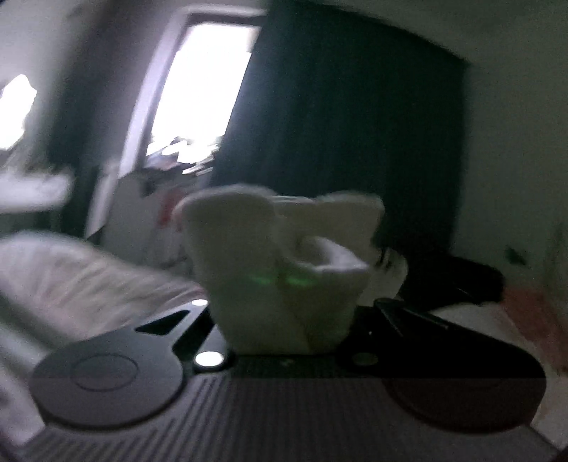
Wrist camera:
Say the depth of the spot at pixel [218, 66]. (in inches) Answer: about 64in
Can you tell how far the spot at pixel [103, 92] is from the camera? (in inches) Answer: about 57in
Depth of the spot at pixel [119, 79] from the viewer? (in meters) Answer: about 1.46m
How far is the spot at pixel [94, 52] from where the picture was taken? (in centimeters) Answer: about 137cm
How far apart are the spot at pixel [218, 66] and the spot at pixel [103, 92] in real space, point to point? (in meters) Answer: about 0.91m
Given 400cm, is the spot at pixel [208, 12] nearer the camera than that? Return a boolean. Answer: true
